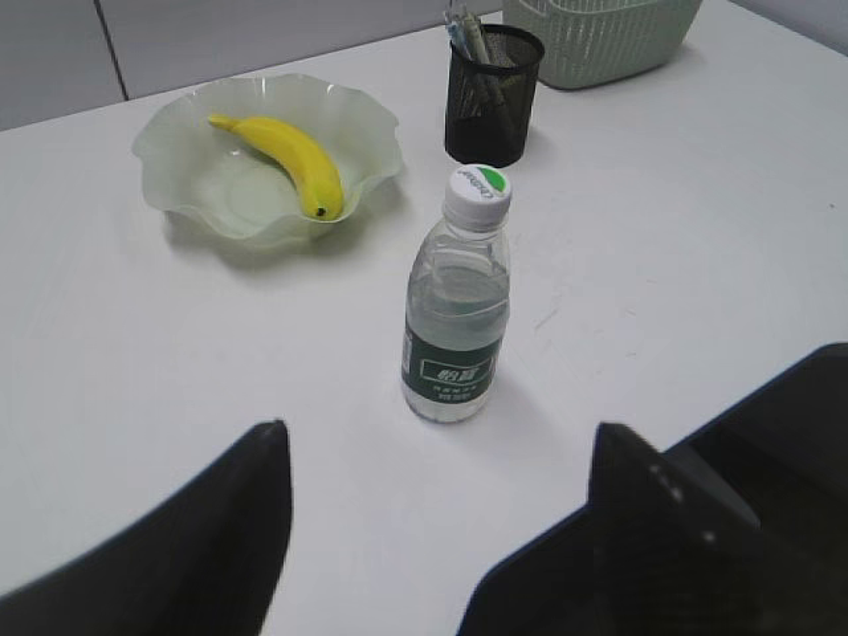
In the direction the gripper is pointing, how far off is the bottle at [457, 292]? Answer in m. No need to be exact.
~0.20 meters
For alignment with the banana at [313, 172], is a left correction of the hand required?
yes
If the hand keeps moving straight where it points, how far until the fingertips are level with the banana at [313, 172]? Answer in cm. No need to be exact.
~40 centimeters
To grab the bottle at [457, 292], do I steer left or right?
right
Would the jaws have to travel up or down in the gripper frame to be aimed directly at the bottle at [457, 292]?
down
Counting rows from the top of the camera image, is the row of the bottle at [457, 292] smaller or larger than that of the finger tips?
smaller
